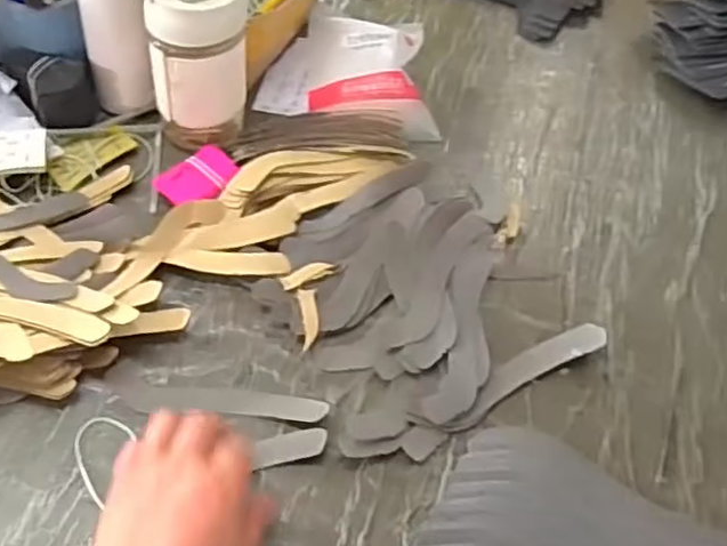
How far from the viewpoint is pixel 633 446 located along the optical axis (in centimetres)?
53.1

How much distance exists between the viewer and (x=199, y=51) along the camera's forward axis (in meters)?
0.573

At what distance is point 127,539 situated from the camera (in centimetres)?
36.8

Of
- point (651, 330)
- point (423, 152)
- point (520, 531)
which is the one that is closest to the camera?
point (520, 531)

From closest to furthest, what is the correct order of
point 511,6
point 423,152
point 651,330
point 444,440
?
point 444,440, point 651,330, point 423,152, point 511,6

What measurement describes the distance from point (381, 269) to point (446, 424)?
12.7 cm

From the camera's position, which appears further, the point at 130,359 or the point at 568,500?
the point at 130,359

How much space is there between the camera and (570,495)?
46.7cm

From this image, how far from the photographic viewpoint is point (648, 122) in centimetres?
73.1

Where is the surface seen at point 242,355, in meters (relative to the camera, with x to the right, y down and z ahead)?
(-0.089, 0.059, 0.528)

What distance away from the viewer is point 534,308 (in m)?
0.587

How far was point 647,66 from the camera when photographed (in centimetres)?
77.9

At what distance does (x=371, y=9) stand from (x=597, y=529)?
55.9 cm

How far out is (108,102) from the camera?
2.127 ft

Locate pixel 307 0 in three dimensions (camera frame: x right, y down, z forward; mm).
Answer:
(-57, -271, 717)

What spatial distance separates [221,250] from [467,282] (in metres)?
0.186

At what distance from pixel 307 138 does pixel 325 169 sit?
1.42 inches

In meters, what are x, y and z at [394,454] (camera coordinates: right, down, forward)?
(0.015, 0.115, 0.498)

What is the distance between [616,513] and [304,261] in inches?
10.18

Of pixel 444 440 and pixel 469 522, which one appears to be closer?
pixel 469 522

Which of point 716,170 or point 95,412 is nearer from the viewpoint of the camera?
point 95,412

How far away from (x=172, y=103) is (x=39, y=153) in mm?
123

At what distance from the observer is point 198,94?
600 millimetres
